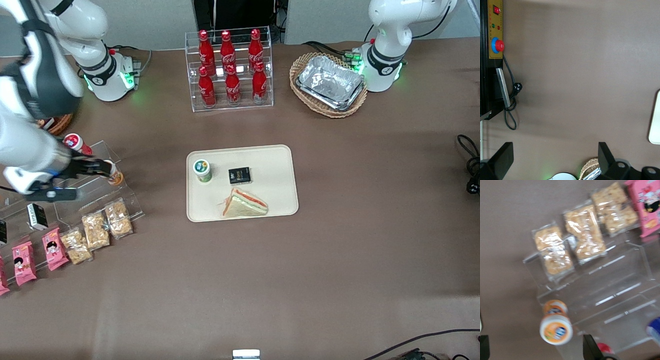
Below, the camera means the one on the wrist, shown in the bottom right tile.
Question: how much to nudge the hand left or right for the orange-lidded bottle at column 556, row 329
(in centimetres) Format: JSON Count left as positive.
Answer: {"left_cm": -2.5}

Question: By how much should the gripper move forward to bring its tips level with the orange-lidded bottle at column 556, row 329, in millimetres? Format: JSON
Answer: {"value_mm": 123}

